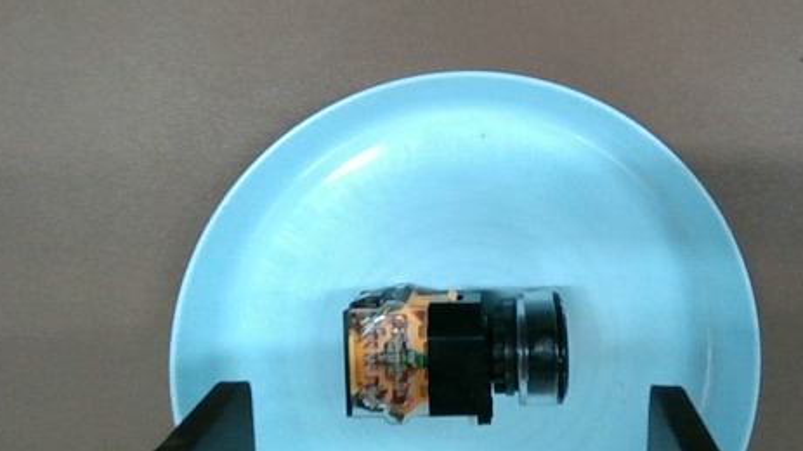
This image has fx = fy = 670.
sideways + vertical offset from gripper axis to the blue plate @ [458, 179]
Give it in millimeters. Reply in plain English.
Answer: You'd move 1 mm left and 53 mm up.
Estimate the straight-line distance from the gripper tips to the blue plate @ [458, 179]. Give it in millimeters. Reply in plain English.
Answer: 83 mm, roughly.
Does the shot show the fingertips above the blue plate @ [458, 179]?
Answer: No.
